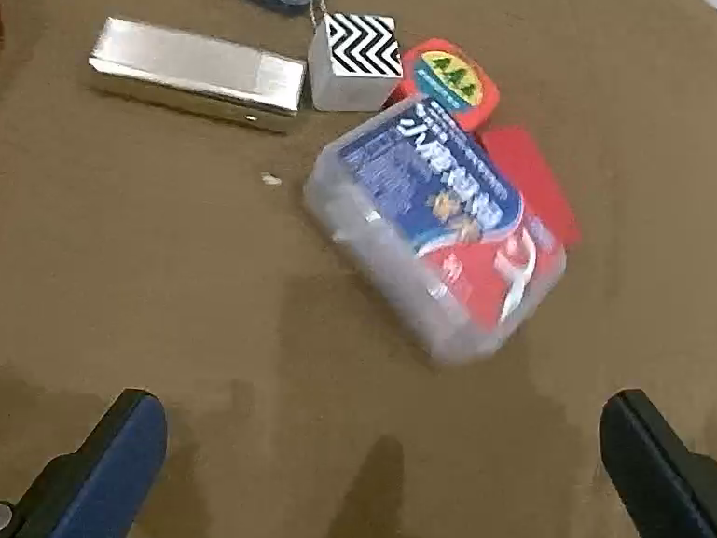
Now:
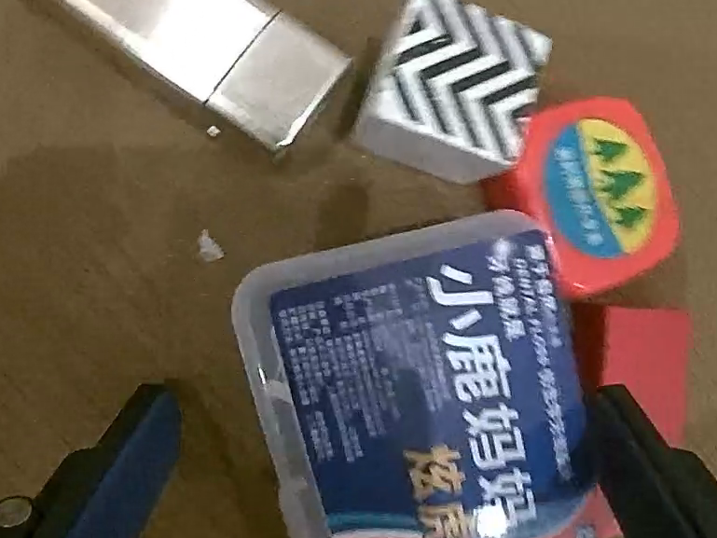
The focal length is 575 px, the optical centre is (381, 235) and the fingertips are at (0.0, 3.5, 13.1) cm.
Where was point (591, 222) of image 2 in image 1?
[450, 97]
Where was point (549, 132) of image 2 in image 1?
[411, 63]
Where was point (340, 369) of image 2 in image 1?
[382, 172]
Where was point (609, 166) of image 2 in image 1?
[446, 70]
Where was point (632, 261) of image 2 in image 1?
[480, 109]
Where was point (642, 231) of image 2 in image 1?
[478, 94]
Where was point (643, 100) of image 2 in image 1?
[447, 34]
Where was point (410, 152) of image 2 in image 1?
[350, 95]
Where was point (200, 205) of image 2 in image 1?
[258, 161]
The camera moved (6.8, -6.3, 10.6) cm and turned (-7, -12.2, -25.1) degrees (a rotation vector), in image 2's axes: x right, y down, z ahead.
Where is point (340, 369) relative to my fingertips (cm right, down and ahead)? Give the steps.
Same point in image 1: (382, 172)
Lens distortion: small
Corrected for the turn = (382, 172) rotated by (7, 12.2, 25.1) degrees = (548, 133)
Disparity in y = 133 - 369 = -236 px
Pixels from centre = 133 - 235 = -102 px
Depth = (focal length * move down - pixels from centre * move ahead) / disparity = (575 * (-6.3) - (-102) * 10.6) / (-236) = (-3622.5 - (-1081.2)) / (-236) = -2541.3 / (-236) = 10.8 cm
Right of the camera = (x - centre x) * depth / focal length = (340 - 381) * 10.8 / 575 = -0.8 cm
Down from the camera = (y - centre y) * depth / focal length = (369 - 235) * 10.8 / 575 = 2.5 cm
Offset = (right, down, depth) - fingertips = (-0.8, 2.5, 10.8) - (0.0, 3.5, 13.1) = (-0.8, -1.0, -2.3) cm
Would the fingertips close on that exact spot? maybe
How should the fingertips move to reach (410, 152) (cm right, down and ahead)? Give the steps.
Same point in image 1: (350, 95)
Lens distortion: small
Corrected for the turn = (350, 95) rotated by (7, 12.2, 25.1) degrees = (553, 43)
Disparity in x = 553 - 410 = 143 px
Pixels from centre = 553 - 381 = 172 px
Depth = (focal length * move right - pixels from centre * move ahead) / disparity = (575 * 6.8 - 172 * 10.6) / 143 = (3910 - 1823.2) / 143 = 2086.8 / 143 = 14.6 cm
Right of the camera = (x - centre x) * depth / focal length = (410 - 381) * 14.6 / 575 = 0.7 cm
Down from the camera = (y - centre y) * depth / focal length = (152 - 235) * 14.6 / 575 = -2.1 cm
Offset = (right, down, depth) - fingertips = (0.7, -2.1, 14.6) - (0.0, 3.5, 13.1) = (0.7, -5.6, 1.5) cm
Would the fingertips close on that exact spot? no
